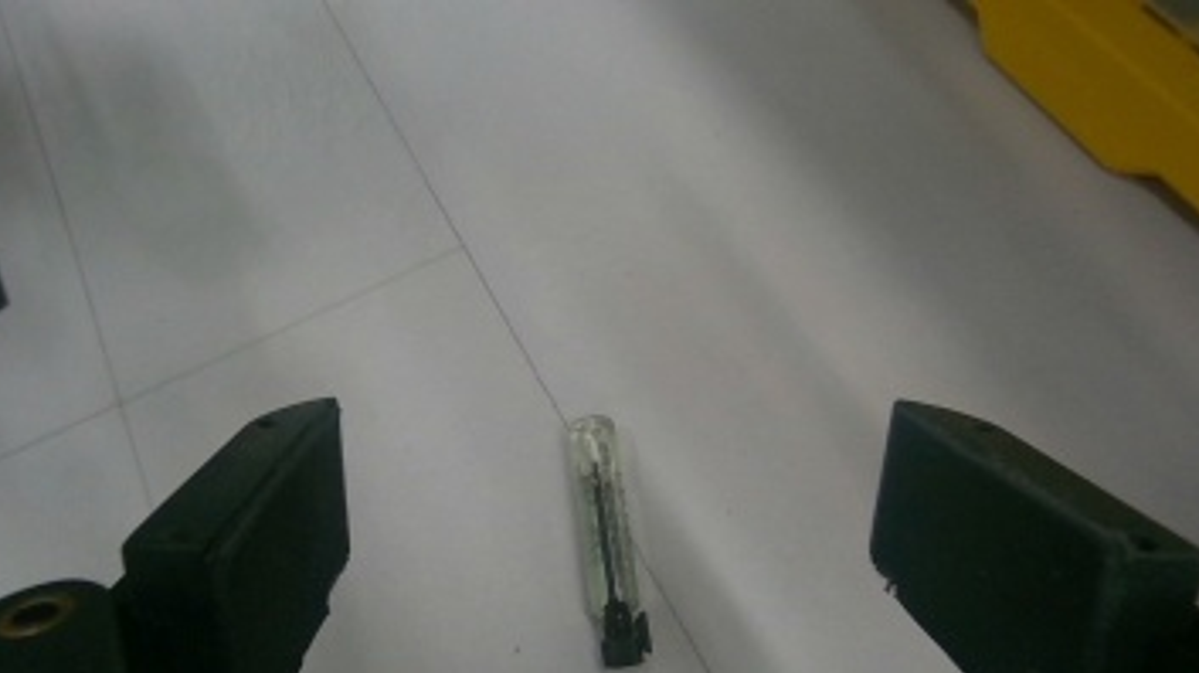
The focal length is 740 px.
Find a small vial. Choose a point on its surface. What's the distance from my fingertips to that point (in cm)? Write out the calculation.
Where the fingertips would meet: pixel (600, 450), depth: about 11.2 cm
Small vial: pixel (609, 576), depth: about 15.0 cm
Ahead = object depth - fingertip depth = 15.0 - 11.2 = 3.8 cm
Right of the fingertips: about 0.5 cm
Down from the fingertips: about 2.8 cm
Total distance = sqrt(ahead^2 + right^2 + down^2) = sqrt(3.8^2 + 0.5^2 + 2.8^2) = 4.7 cm
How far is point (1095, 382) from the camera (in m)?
0.17
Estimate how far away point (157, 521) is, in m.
0.07
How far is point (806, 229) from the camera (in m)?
0.19
